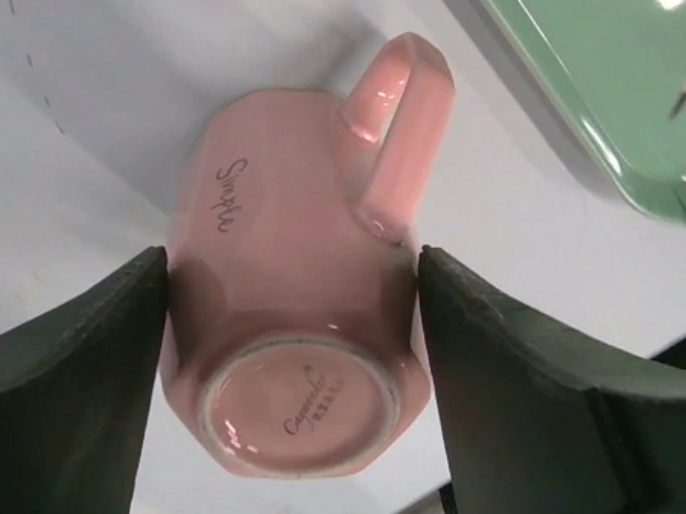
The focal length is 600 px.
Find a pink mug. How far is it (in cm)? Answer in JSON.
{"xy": [294, 376], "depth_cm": 13.5}
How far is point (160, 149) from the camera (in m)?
0.229
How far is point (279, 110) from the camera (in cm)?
19.6
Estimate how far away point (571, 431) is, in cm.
6.6
